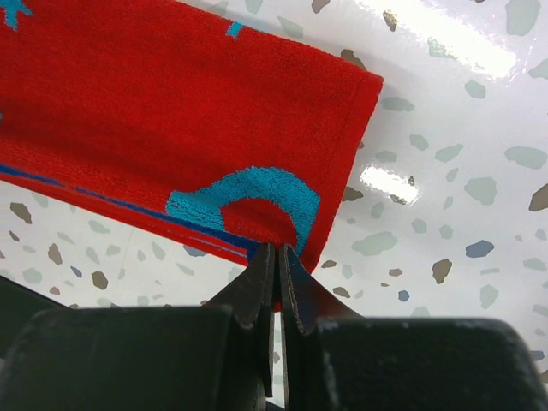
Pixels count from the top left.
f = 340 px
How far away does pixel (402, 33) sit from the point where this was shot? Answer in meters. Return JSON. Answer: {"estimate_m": 0.162}
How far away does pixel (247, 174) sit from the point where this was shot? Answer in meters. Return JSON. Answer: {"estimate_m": 0.174}
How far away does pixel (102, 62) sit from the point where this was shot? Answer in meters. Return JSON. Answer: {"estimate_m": 0.174}
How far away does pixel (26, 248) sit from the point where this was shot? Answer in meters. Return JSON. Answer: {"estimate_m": 0.273}
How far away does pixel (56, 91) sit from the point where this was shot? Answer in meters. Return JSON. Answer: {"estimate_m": 0.180}
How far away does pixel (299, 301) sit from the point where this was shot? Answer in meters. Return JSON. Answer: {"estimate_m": 0.082}
